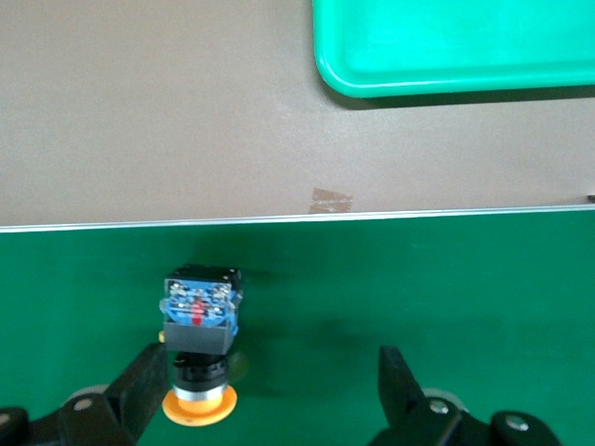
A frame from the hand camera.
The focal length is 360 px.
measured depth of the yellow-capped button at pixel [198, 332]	17 cm
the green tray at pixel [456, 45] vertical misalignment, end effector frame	Up: 17 cm
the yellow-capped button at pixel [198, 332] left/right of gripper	Left
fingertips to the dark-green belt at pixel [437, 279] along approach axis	4 cm
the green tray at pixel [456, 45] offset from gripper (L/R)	Right: 12 cm
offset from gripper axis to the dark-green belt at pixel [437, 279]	Right: 9 cm; up: 2 cm
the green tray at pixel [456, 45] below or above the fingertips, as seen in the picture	Above
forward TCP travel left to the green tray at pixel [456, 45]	10 cm
